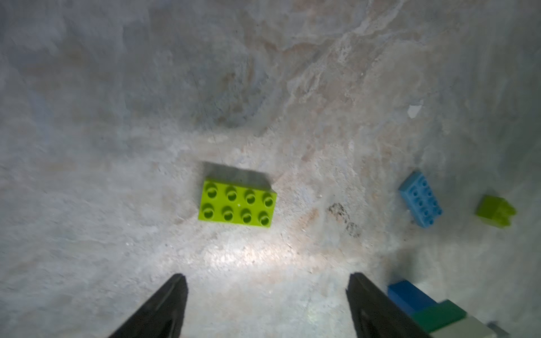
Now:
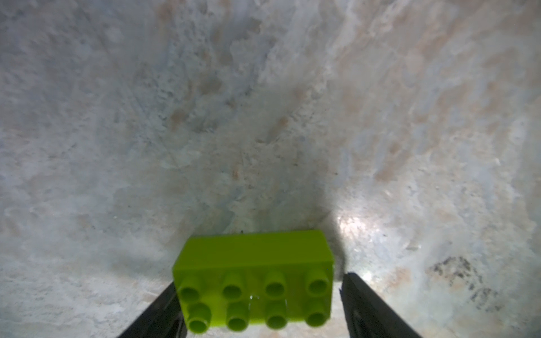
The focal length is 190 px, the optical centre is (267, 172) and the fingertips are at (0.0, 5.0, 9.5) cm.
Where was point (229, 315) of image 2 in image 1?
[225, 211]
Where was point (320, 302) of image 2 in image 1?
[268, 213]
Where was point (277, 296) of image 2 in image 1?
[251, 204]
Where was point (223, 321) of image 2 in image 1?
[221, 214]
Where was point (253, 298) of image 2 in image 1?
[238, 205]
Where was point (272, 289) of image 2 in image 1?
[249, 200]
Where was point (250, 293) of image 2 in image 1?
[238, 202]
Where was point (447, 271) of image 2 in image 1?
[334, 211]
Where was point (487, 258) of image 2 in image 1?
[349, 204]
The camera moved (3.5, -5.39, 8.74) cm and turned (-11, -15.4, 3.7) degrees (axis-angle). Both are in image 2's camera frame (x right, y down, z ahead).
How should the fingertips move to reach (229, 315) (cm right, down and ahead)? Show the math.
Match in image 1: (225, 211)
Lens distortion: small
With the camera's turn undone = (225, 211) rotated by (11, 15.4, -3.7) degrees = (279, 174)
Parallax in y = 174 - 315 = -141 px
Pixels from centre = 174 - 172 = 2 px
Depth = (focal length × move down - pixels from centre × move ahead) / parallax = (190 × (-5.39) - 2 × 8.74) / (-141) = (-1024.1 - 17.48) / (-141) = -1041.58 / (-141) = 7.4 cm
Right of the camera ≈ -1.5 cm
Down from the camera ≈ 5.2 cm
From the fingertips = (right, down, depth) - fingertips = (-1.5, 5.2, 7.4) - (0.0, 5.0, 9.5) = (-1.5, 0.2, -2.1) cm
If I closed now, would that point be between the fingertips? yes
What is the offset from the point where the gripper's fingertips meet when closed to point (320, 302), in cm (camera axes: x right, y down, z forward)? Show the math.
Match in image 1: (268, 213)
Lens distortion: small
With the camera's turn undone = (268, 213) rotated by (11, 15.4, -3.7) degrees = (321, 175)
Parallax in y = 175 - 302 = -127 px
Pixels from centre = 175 - 172 = 3 px
Depth = (focal length × move down - pixels from centre × move ahead) / parallax = (190 × (-5.39) - 3 × 8.74) / (-127) = (-1024.1 - 26.22) / (-127) = -1050.32 / (-127) = 8.3 cm
Right of the camera ≈ 2.3 cm
Down from the camera ≈ 5.3 cm
From the fingertips = (right, down, depth) - fingertips = (2.3, 5.3, 8.3) - (0.0, 5.0, 9.5) = (2.3, 0.3, -1.2) cm
If I closed now, would that point be between the fingertips? maybe
